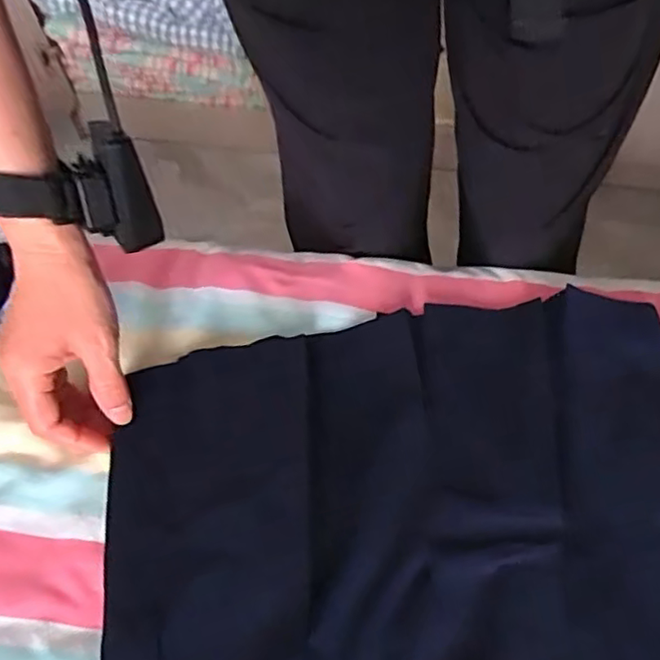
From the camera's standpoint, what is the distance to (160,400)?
0.45 m

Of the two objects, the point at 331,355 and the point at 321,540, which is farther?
the point at 331,355

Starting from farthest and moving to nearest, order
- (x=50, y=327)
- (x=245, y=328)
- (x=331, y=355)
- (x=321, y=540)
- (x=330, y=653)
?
(x=245, y=328) → (x=331, y=355) → (x=50, y=327) → (x=321, y=540) → (x=330, y=653)

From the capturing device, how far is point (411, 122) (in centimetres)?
53.1

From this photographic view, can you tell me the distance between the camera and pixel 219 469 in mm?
407

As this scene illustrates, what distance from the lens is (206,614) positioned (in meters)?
0.34

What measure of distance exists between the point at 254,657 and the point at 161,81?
4.244 ft

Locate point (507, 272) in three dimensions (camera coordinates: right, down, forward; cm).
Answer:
(15.7, -4.9, 51.8)

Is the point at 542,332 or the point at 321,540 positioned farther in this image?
the point at 542,332

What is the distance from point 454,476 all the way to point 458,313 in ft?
0.47

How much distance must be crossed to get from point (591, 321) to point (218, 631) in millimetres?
335

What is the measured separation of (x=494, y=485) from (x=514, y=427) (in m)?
0.05

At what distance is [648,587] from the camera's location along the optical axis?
0.992 feet

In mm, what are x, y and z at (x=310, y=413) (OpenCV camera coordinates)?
(-11, 61, 424)

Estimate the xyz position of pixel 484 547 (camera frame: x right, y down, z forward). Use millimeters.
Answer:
(97, 138, 348)

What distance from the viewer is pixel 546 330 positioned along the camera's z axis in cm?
44.7

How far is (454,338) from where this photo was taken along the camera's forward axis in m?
0.47

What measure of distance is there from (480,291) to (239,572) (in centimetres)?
29.8

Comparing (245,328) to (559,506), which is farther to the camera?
(245,328)

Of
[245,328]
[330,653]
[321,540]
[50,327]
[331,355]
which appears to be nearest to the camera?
[330,653]

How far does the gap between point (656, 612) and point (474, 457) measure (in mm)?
156

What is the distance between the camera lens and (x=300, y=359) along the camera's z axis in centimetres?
45.5

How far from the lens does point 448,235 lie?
656 millimetres
